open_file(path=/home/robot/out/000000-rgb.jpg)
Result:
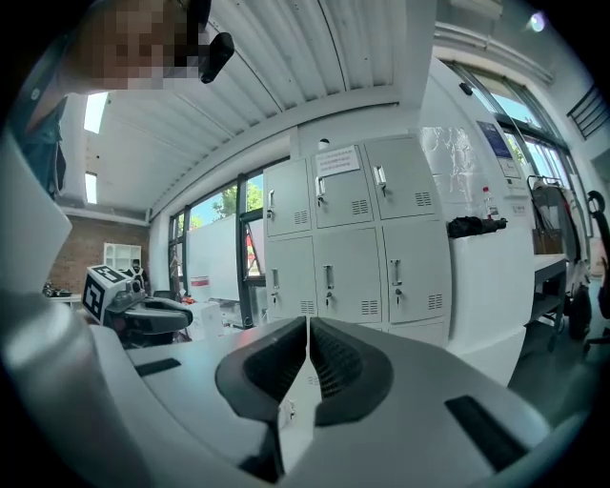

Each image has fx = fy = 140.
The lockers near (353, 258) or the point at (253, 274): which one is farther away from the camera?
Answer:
The point at (253, 274) is deeper.
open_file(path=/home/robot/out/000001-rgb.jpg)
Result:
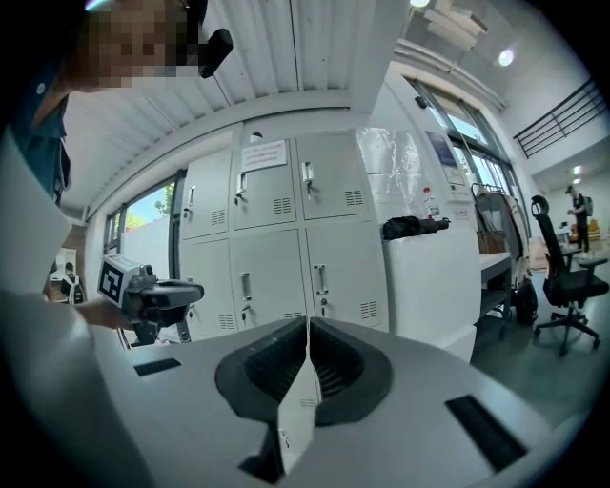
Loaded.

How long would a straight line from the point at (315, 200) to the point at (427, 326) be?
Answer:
~28.7 inches
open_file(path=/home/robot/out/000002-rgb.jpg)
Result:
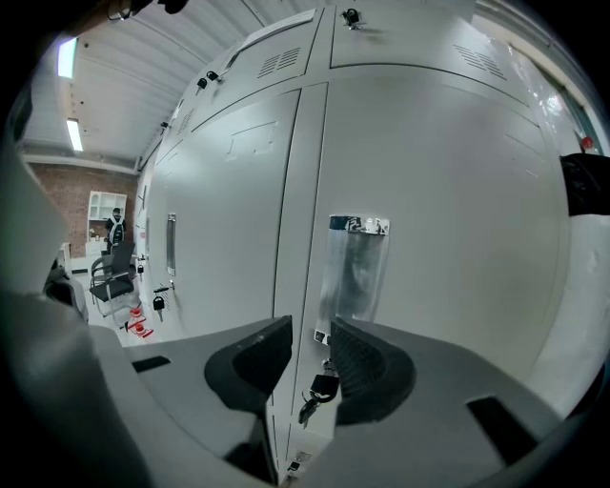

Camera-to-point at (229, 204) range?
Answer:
The depth is 5.8 inches.
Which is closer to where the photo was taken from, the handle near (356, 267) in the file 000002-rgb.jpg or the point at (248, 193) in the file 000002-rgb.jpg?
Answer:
The handle near (356, 267) in the file 000002-rgb.jpg, it seems.
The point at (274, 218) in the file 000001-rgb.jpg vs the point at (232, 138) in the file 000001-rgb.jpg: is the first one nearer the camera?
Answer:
yes
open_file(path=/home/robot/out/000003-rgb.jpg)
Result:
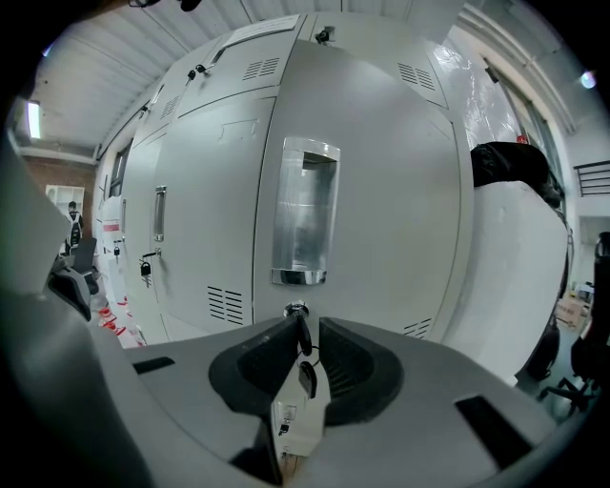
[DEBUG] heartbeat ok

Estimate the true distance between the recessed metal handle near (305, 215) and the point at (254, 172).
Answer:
Roughly 3.8 inches.
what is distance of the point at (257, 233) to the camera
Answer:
It's about 7.6 inches away.
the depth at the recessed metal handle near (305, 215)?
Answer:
It's 7.1 inches away.
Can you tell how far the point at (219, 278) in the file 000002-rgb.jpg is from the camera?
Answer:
It's 6.2 inches away.
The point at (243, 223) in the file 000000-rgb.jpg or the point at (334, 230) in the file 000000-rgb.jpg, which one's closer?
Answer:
Going with the point at (334, 230) in the file 000000-rgb.jpg.
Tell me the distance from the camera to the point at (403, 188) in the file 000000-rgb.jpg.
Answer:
Roughly 22.3 inches.
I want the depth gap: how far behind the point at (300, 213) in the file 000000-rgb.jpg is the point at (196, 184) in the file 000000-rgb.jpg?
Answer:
Roughly 48.8 inches.
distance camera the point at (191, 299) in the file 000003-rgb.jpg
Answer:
Looks like 8.8 inches.
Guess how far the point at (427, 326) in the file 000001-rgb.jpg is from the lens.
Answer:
About 18.1 inches from the camera.
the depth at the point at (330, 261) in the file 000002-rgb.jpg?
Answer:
About 4.3 inches.
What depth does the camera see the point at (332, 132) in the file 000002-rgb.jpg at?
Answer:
The point at (332, 132) in the file 000002-rgb.jpg sits about 4.2 inches away.
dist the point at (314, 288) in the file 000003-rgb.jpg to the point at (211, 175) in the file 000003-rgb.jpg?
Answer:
Approximately 9.3 inches.
